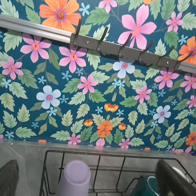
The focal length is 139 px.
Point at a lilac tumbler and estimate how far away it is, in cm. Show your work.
Pixel: (72, 182)
Opposite edges: (58, 184), (88, 189)
Span in pixels = √((88 - 58)² + (189 - 184)²) = 30 px
Physical span ≈ 6.5 cm
Distance from the camera = focal length × physical span / span in pixels = 139 × 6.5 / 30 = 30.1 cm
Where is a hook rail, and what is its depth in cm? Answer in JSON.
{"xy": [129, 51], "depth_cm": 44.9}
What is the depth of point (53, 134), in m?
0.576
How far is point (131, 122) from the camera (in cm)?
62.1
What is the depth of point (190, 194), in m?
0.063
